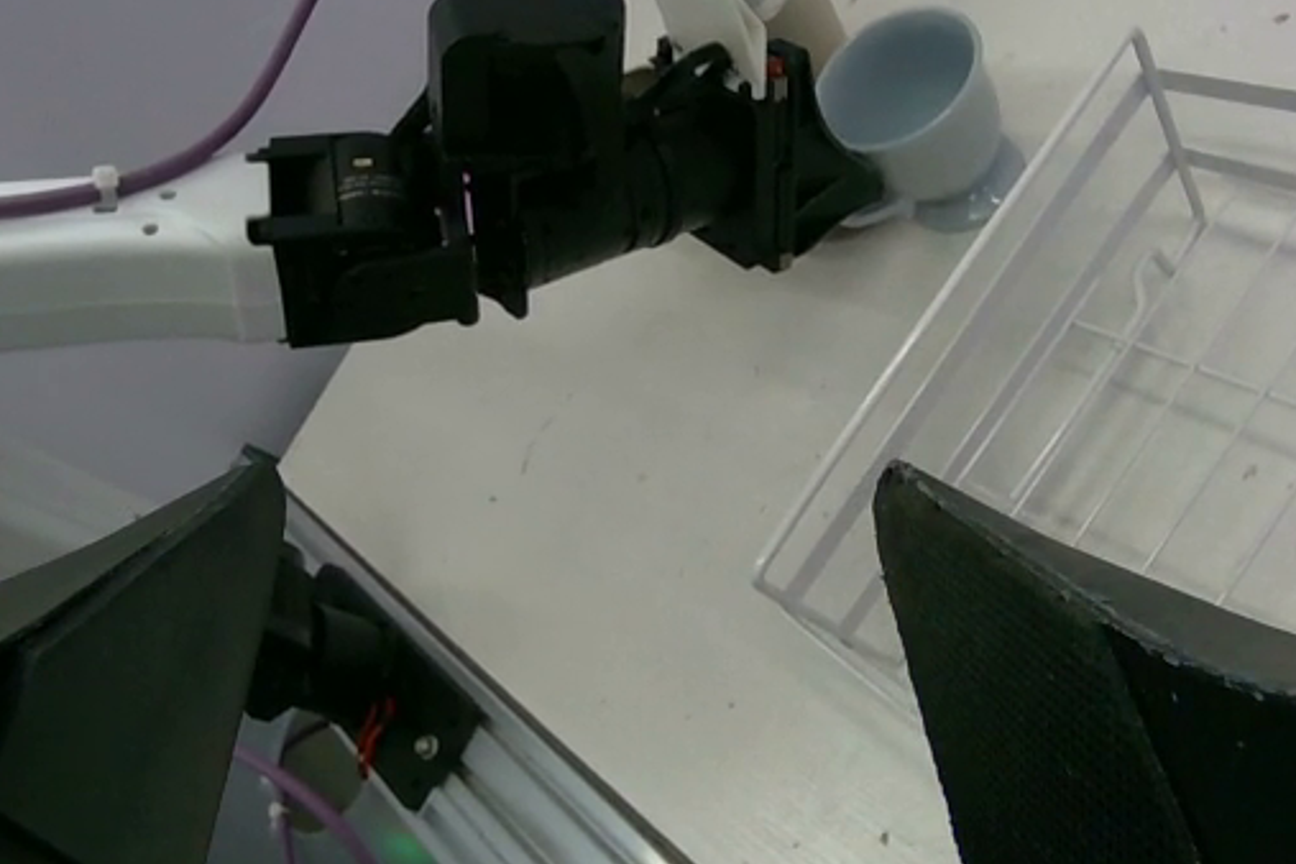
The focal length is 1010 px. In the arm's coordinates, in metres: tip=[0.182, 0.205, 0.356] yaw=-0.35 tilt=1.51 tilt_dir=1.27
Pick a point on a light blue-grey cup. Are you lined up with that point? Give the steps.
Light blue-grey cup: at (908, 98)
Going straight down, the gripper lands at: (1136, 807)
Error right in the image ~ 0.002 m
Error up in the image ~ 0.332 m
Image right, in the arm's axes = (cos(yaw), sin(yaw)) = (cos(-0.35), sin(-0.35)) = (0.939, -0.343)
Image up, in the arm's axes = (-sin(yaw), cos(yaw)) = (0.343, 0.939)
Move = error right * image right + error up * image up = 0.002 * (0.939, -0.343) + 0.332 * (0.343, 0.939) = (0.116, 0.311) m
Goal = tip + move = (0.182, 0.205) + (0.116, 0.311) = (0.298, 0.516) m
Distance to move = sqrt(0.116**2 + 0.311**2) = 0.332 m
Lined up (within 0.02 m)? 0.332 >= 0.02, so no
